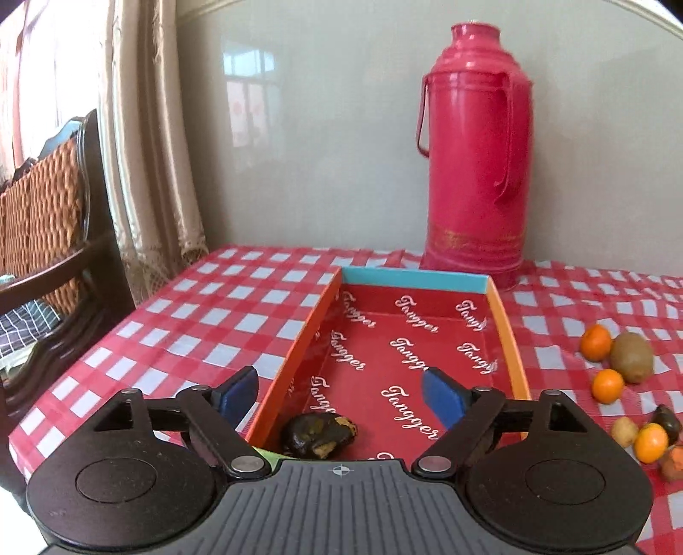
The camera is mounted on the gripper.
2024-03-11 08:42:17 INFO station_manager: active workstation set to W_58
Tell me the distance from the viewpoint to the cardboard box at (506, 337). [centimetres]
Around 23.2 centimetres
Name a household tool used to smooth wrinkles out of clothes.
An iron
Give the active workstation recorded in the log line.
W_58
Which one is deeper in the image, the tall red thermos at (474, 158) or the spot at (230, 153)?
The spot at (230, 153)
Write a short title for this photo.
Tabletop with Box and Fruit
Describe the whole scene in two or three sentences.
A table covered with a red and white checked cloth holds an open red box with a dark item inside, a tall red thermos and several small fruits on the right. A wooden chair with a woven back stands on the left near a curtained window. The black gripper reaches in from the bottom of the view.
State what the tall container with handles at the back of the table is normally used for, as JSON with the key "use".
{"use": "keeping water or other drinks hot"}
